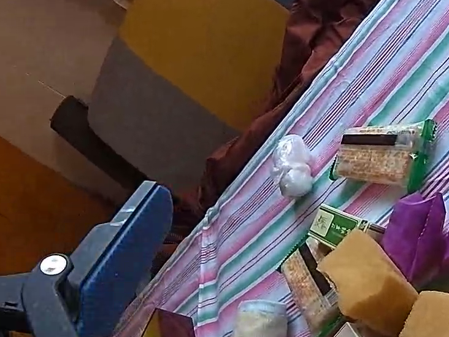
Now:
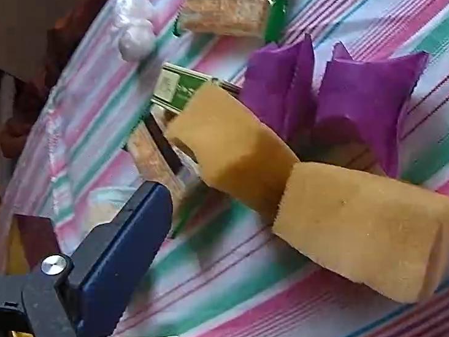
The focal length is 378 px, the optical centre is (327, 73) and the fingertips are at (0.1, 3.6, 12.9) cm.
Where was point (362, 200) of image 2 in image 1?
out of view
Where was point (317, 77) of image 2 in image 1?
[447, 223]
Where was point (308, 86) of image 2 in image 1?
[439, 231]
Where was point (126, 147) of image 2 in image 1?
[280, 269]
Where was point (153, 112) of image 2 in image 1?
[308, 243]
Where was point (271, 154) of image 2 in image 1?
[396, 294]
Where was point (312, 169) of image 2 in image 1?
[434, 295]
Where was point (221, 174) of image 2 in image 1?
[355, 307]
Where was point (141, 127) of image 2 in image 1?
[296, 254]
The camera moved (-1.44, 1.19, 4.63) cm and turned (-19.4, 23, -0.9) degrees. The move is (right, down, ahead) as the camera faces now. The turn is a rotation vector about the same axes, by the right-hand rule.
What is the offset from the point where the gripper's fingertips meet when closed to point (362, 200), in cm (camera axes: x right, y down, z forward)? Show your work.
Match in image 1: out of view, so can't triangulate
Estimated depth ≈ 12.1 cm
Right of the camera ≈ 1.2 cm
Down from the camera ≈ 4.2 cm
From the fingertips = (right, down, depth) - fingertips = (1.2, 4.2, 12.1) - (0.1, 3.6, 12.9) = (1.1, 0.6, -0.8) cm
Between the fingers? yes
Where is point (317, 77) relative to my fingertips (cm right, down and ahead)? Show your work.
Match in image 1: (447, 223)
Lens distortion: too large to triangulate
Estimated depth ≈ 21.7 cm
Right of the camera = (x - centre x) · depth / focal length = (317 - 327) · 21.7 / 378 = -0.6 cm
Down from the camera = (y - centre y) · depth / focal length = (77 - 73) · 21.7 / 378 = 0.2 cm
From the fingertips = (right, down, depth) - fingertips = (-0.6, 0.2, 21.7) - (0.1, 3.6, 12.9) = (-0.7, -3.4, 8.8) cm
Between the fingers? no
